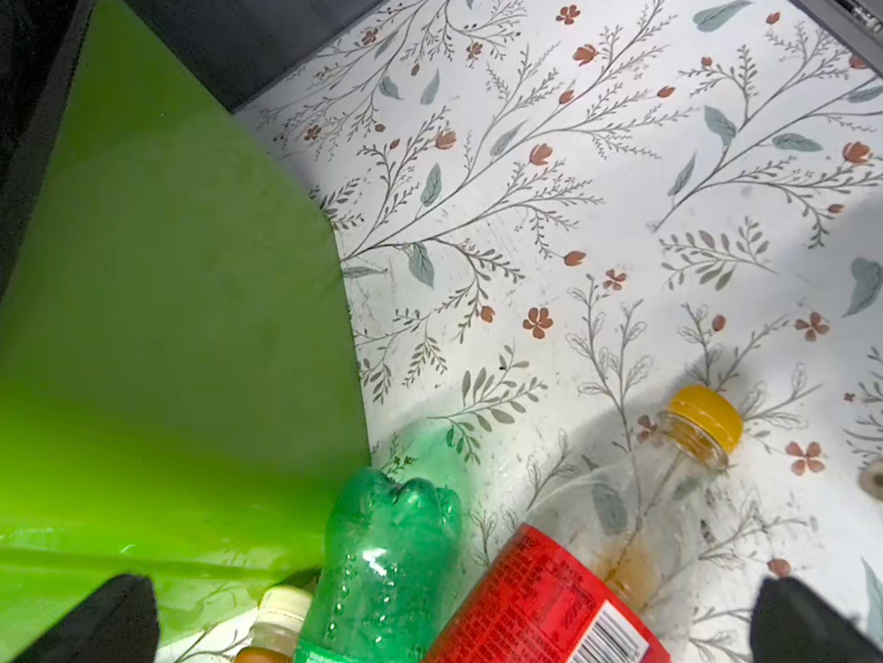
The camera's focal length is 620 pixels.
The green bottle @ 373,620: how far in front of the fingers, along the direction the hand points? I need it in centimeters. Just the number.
10.0

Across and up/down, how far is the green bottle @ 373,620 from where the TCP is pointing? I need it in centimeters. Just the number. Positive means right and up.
[-3.1, -14.7]

